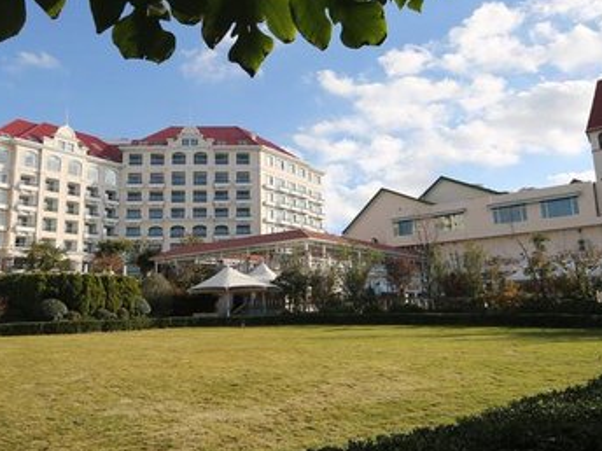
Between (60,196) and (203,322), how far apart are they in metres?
40.5

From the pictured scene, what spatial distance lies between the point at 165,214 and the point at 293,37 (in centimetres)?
7668

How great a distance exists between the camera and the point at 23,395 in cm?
938

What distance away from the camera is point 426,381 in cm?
1069

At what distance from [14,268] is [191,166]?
3486 cm

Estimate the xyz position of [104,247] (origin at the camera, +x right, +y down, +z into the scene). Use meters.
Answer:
(-17.74, 1.95, 52.72)

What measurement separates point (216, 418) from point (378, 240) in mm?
41262

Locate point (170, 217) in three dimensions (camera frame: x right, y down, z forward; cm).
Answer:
(-1686, -104, 7595)

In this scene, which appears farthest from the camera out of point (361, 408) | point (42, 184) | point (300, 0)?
point (42, 184)

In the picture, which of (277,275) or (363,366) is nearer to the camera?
(363,366)

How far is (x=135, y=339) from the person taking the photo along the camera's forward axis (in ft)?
69.8

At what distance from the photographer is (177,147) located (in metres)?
76.8

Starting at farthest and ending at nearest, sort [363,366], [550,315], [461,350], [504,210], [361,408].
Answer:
1. [504,210]
2. [550,315]
3. [461,350]
4. [363,366]
5. [361,408]

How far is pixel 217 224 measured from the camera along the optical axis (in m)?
76.3

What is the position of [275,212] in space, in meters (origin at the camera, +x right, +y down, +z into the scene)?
(-3.86, -1.85, 80.35)

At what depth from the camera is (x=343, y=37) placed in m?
1.12

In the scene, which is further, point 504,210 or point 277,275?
point 504,210

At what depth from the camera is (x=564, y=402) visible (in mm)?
5772

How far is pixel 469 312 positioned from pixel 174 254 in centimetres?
2109

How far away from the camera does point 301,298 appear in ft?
110

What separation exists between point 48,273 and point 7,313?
2.86 m

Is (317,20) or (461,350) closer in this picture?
(317,20)

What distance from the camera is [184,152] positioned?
253 feet
